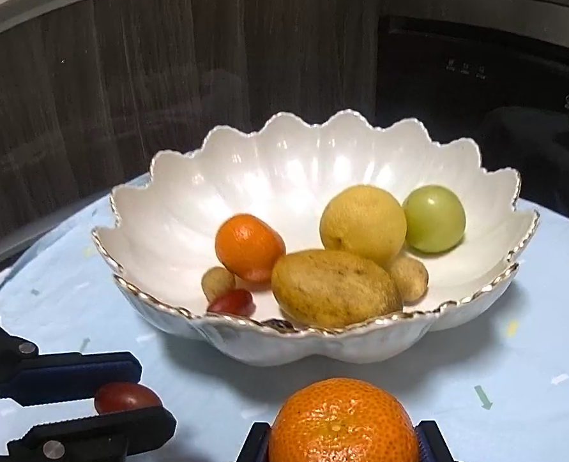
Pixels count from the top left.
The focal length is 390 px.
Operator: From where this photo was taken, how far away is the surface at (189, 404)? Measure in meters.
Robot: 0.189 meters
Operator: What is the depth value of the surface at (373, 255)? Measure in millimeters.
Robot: 229 millimeters
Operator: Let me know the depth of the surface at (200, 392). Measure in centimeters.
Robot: 19.5 centimeters
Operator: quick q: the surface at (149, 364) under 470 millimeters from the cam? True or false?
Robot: True
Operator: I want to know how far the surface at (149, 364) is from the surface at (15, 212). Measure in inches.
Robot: 18.8 inches
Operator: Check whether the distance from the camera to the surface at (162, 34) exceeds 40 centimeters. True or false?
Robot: True
